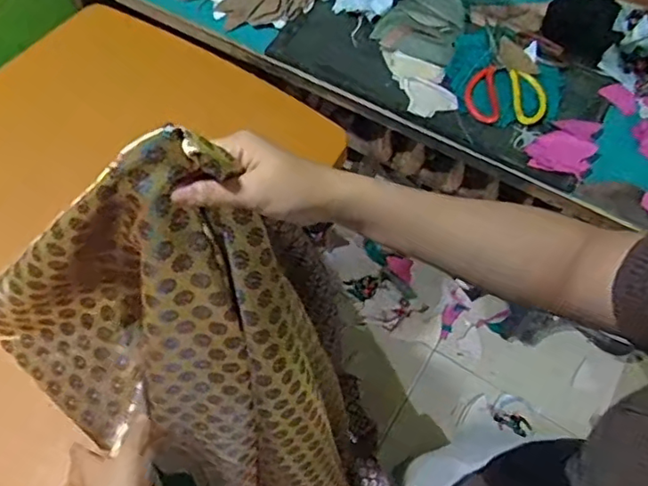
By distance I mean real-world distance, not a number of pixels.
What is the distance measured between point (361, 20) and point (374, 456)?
0.847 m

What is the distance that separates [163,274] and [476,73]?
692 millimetres

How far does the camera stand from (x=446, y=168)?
1.093 metres

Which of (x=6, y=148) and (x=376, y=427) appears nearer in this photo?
(x=6, y=148)

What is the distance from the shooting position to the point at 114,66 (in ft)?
2.791

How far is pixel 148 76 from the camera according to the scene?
0.864m

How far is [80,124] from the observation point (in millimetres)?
877

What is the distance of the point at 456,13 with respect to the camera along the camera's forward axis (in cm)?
95.7

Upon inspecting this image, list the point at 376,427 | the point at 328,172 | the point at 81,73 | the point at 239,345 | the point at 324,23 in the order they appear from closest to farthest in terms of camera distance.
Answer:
1. the point at 328,172
2. the point at 239,345
3. the point at 81,73
4. the point at 324,23
5. the point at 376,427

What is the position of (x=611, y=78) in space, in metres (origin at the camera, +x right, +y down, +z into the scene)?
(0.466, -0.266, 0.944)

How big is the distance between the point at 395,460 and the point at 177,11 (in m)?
0.977

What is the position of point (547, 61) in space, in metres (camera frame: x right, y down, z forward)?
(0.356, -0.288, 0.929)

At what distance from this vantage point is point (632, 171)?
0.872 metres

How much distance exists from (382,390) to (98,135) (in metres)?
0.800

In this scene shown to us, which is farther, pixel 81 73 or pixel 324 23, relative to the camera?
pixel 324 23

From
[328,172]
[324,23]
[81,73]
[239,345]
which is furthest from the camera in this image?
[324,23]

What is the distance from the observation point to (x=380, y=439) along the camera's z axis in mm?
1241

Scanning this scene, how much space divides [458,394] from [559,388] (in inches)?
8.67

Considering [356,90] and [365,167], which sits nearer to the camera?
[356,90]

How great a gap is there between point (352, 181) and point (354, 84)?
1.842ft

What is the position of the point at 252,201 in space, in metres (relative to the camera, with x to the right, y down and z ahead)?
(-0.047, -0.027, 0.383)

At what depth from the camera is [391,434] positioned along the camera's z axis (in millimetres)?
1254

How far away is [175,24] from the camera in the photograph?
1038mm
